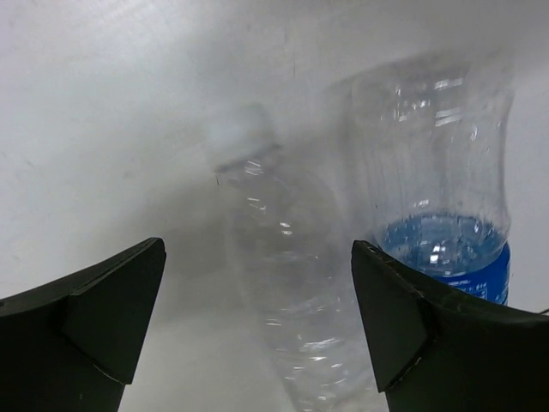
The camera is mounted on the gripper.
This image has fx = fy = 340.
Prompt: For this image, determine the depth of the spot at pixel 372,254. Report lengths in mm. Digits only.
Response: 121

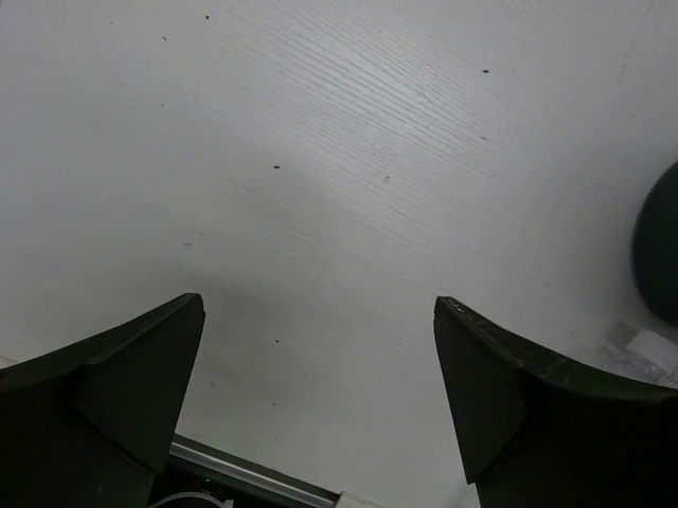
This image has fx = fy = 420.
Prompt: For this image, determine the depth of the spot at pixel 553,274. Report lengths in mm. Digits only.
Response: 319

